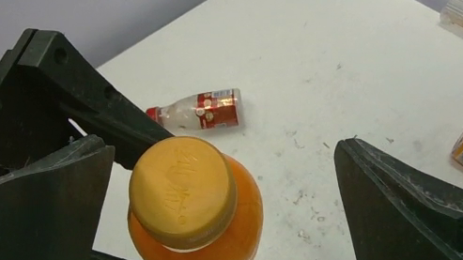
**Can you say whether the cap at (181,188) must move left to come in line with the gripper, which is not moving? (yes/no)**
no

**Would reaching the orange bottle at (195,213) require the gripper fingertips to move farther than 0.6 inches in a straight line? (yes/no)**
yes

